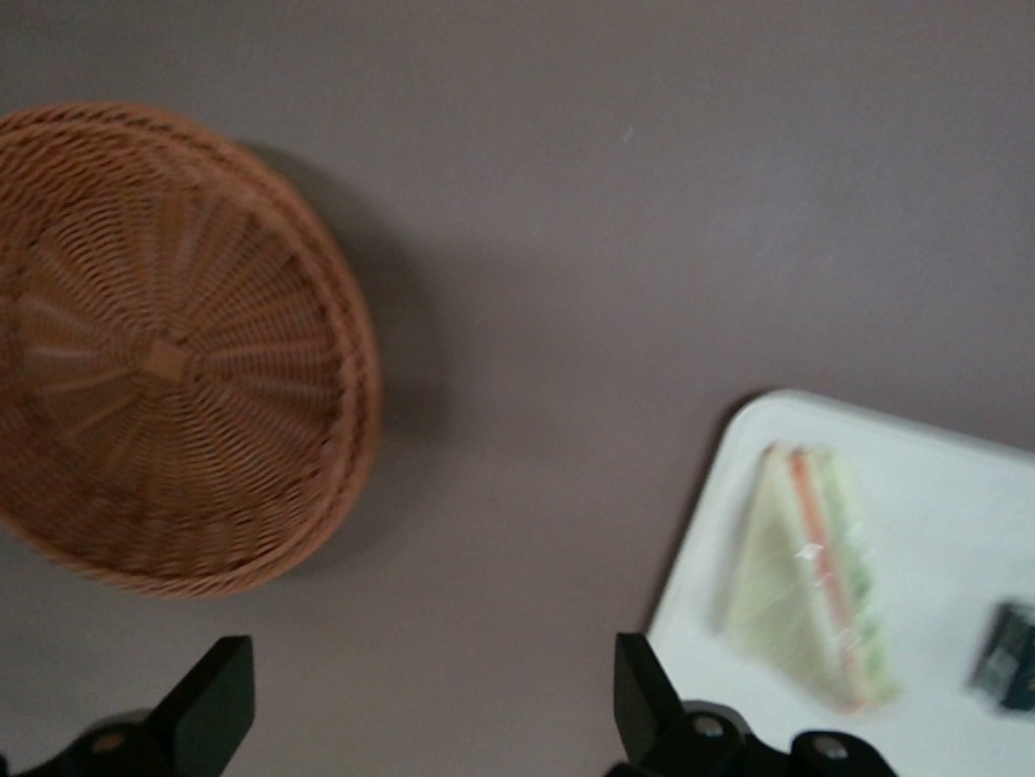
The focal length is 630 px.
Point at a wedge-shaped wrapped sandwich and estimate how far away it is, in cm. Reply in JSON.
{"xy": [809, 575], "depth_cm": 42.6}
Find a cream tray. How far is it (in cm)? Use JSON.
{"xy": [940, 486], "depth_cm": 40.8}
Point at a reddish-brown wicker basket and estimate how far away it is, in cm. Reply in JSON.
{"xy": [162, 356], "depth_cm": 40.9}
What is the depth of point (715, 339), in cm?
39.4
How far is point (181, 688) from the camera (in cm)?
11.5
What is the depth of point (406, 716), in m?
0.478
